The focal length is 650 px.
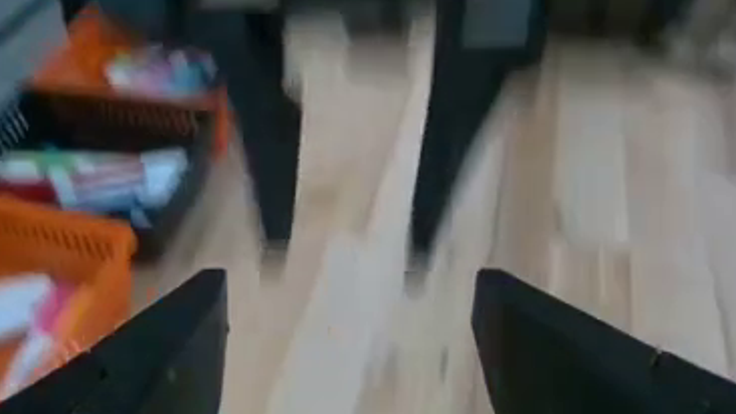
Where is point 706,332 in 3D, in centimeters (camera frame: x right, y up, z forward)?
(17.8, -6.6, 36.6)

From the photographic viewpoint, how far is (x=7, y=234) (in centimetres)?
36.1

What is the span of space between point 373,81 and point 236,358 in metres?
0.27

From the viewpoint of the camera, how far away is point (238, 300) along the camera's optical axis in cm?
37.6

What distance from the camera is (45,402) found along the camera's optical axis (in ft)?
0.20

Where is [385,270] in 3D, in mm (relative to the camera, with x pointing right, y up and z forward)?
(9, -38, 393)

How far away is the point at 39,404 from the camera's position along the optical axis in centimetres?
6.0

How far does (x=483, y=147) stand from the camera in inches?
18.65

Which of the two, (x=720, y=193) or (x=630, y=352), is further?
(x=720, y=193)

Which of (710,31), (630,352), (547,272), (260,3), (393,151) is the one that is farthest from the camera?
(710,31)

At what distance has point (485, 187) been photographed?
17.48 inches

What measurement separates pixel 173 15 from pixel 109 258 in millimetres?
187

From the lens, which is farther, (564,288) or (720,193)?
(720,193)

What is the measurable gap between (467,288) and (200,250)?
0.16 metres

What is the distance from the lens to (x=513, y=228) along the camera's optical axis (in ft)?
1.37

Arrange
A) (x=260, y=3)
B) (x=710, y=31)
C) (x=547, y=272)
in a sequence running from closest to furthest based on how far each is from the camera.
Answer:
(x=260, y=3)
(x=547, y=272)
(x=710, y=31)

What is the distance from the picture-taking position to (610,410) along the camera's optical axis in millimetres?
73

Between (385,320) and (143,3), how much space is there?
224 millimetres

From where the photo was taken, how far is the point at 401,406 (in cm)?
33.2

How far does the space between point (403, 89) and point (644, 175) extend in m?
0.18

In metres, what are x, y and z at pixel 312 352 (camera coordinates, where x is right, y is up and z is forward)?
(-0.031, -0.078, 0.352)

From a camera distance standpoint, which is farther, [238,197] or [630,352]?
[238,197]

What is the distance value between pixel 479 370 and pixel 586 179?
16.9 cm
